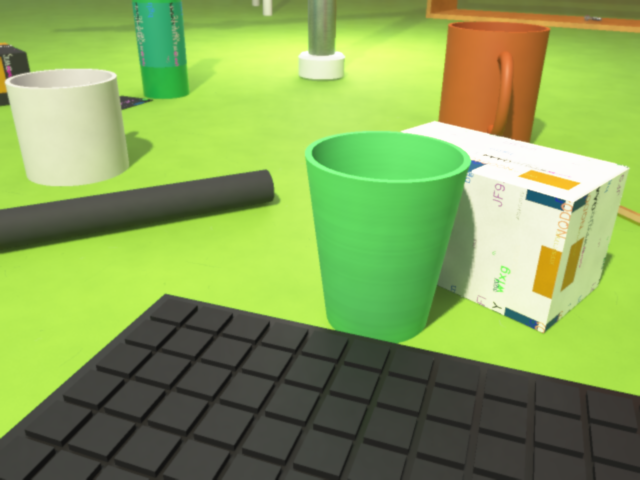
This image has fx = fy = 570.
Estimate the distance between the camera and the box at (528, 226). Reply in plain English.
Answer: The scene depth at the box at (528, 226) is 27.3 cm.
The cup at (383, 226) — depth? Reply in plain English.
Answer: The distance from the camera to the cup at (383, 226) comes out to 23.9 cm.
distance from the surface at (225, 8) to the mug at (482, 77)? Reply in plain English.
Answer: distance from the surface at (225, 8) to the mug at (482, 77) is roughly 169.6 cm
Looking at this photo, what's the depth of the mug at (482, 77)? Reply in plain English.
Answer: From the viewpoint of this photo, the mug at (482, 77) is 50.4 cm away.
